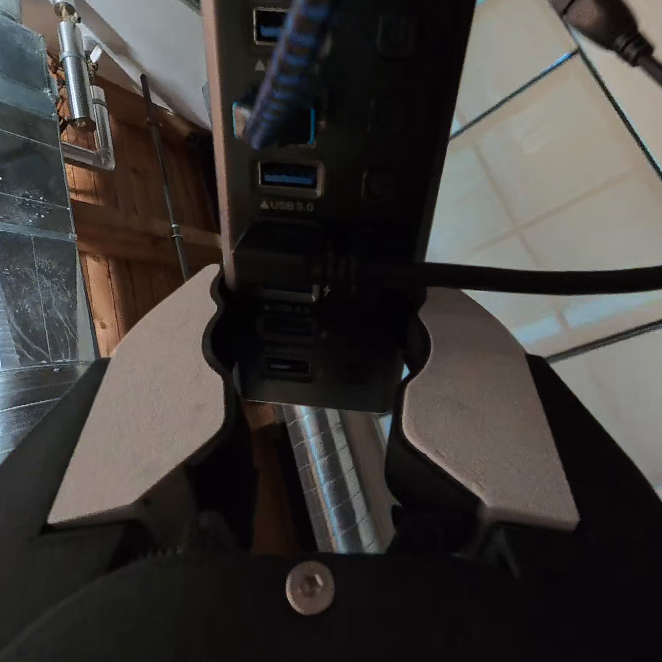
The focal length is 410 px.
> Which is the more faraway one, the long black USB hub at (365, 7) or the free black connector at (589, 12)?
the free black connector
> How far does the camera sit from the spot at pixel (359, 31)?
7.1 cm
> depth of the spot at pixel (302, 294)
10.4 cm
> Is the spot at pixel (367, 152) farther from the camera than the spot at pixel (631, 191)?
no
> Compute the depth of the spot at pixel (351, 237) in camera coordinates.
9.6 cm
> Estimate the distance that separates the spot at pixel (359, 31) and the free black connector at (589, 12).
11.8 cm
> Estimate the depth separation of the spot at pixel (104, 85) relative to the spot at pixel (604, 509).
257.9 cm
